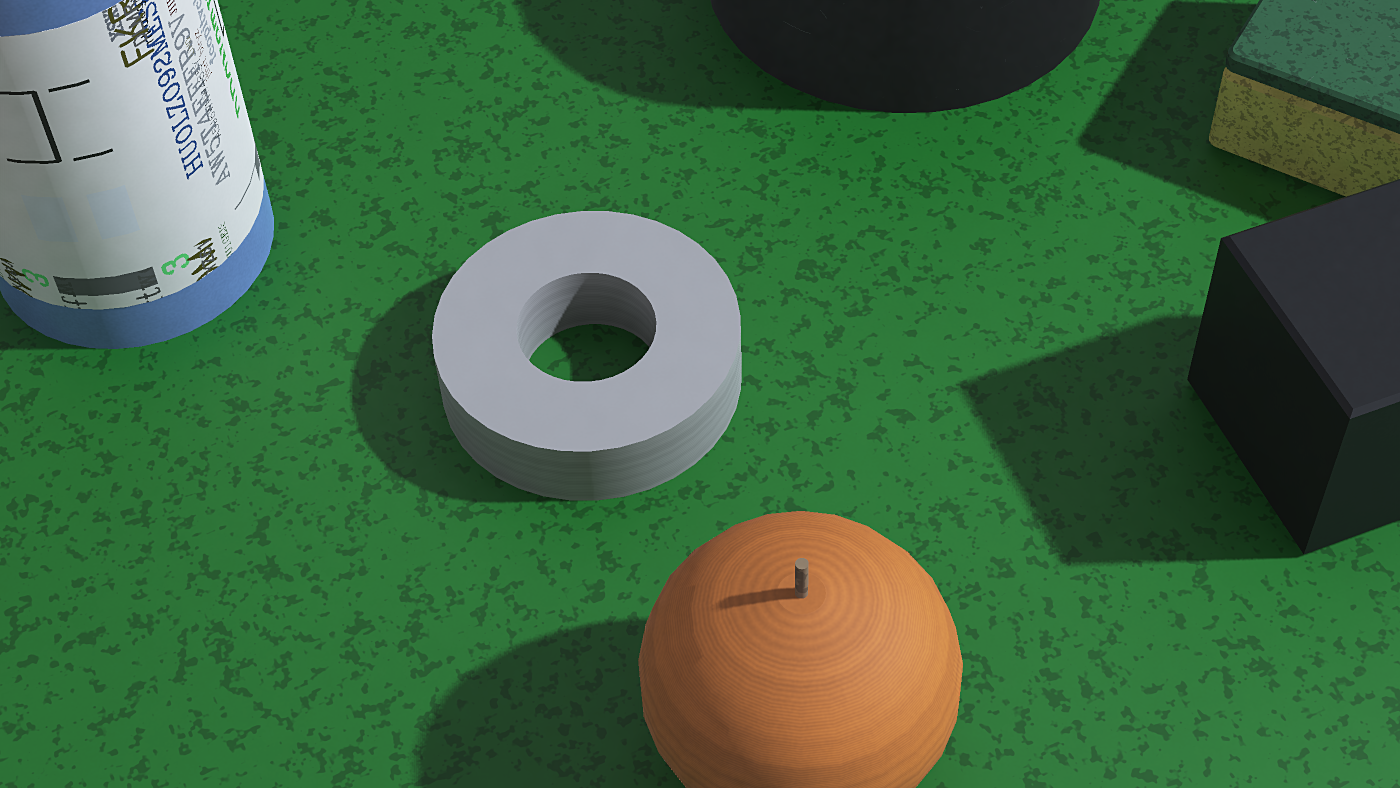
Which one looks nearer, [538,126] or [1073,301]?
[1073,301]

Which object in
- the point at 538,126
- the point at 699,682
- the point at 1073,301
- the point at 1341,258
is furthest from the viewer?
the point at 538,126

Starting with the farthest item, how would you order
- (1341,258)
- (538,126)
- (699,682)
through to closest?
1. (538,126)
2. (1341,258)
3. (699,682)

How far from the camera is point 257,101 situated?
58.9 cm

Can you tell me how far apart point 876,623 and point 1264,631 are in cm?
10.8

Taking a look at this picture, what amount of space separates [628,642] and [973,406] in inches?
3.94

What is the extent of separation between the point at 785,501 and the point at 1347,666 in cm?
12.6

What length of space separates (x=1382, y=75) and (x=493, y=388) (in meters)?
0.224

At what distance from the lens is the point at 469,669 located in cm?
48.4

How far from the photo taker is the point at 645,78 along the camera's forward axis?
1.936 ft

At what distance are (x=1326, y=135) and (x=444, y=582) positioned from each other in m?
0.237

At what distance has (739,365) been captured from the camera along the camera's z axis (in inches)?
20.42

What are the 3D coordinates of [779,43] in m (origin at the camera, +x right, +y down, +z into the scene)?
(0.020, -0.090, 0.578)

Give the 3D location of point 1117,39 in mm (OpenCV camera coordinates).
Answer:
(110, -93, 594)

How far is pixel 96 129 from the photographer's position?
483mm

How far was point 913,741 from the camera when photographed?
425 millimetres

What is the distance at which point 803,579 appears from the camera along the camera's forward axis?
0.418 m

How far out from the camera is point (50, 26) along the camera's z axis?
45.9 cm

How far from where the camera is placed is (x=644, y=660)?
0.440m

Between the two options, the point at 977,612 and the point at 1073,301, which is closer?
the point at 977,612

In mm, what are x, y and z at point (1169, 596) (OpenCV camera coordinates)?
(102, 44, 490)

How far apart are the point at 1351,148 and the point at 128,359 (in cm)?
29.7
